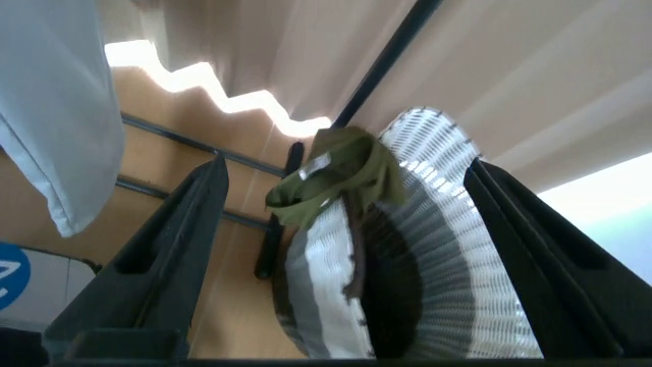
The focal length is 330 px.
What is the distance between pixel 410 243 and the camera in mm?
776

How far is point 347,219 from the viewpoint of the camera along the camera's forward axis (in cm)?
39.7

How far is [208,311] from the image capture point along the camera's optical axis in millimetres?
743

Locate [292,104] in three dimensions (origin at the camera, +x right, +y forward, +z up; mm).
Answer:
(-83, 889, 215)

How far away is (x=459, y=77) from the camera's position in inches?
28.16

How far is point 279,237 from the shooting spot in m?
0.813

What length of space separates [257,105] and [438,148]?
0.506 meters

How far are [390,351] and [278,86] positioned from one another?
0.686 m

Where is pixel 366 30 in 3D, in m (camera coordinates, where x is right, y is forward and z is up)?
(0.081, 0.630, 0.296)

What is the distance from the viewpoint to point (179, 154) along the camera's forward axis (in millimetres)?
778

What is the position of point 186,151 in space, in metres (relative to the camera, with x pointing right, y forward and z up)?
(-0.327, 0.789, 0.080)

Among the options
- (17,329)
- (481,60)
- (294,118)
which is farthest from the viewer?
(294,118)

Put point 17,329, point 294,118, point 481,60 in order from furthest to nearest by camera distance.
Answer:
point 294,118, point 481,60, point 17,329

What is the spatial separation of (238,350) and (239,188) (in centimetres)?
37.9

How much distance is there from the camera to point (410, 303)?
0.772 metres

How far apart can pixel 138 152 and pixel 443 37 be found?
0.695m

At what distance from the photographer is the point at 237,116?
0.854 m

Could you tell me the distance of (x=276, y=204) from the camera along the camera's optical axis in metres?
0.528

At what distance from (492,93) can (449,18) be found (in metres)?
0.228

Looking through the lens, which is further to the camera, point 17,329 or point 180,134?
point 180,134

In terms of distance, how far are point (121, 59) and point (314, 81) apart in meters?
0.475

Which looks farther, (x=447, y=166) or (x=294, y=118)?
(x=294, y=118)
